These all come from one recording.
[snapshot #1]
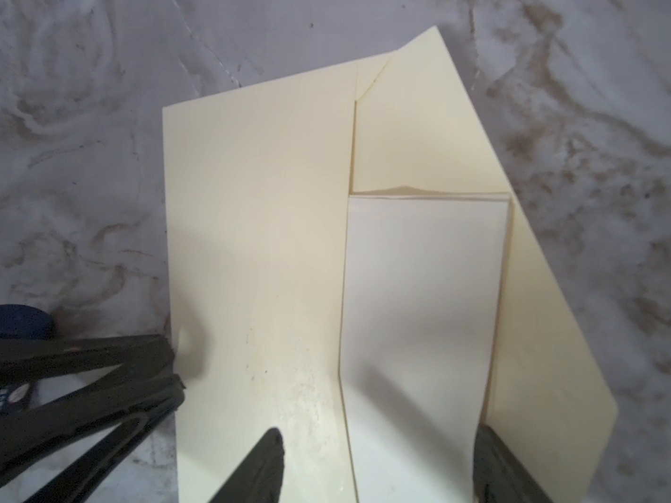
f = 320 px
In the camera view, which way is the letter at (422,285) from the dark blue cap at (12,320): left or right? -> Right.
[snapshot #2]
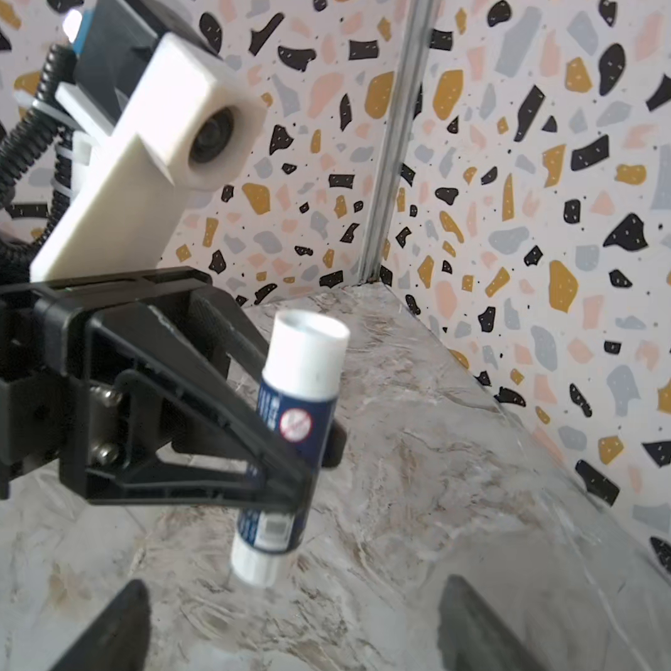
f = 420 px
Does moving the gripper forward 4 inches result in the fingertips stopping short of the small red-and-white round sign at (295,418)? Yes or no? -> No.
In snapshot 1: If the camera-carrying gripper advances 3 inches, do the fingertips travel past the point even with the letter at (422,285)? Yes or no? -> Yes.
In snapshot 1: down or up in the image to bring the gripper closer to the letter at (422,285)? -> Up.
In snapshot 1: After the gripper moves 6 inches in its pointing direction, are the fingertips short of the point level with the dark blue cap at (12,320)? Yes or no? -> No.
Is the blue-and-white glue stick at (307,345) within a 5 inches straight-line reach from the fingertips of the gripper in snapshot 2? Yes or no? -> Yes.
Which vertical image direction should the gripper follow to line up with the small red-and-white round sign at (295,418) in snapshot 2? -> Up.
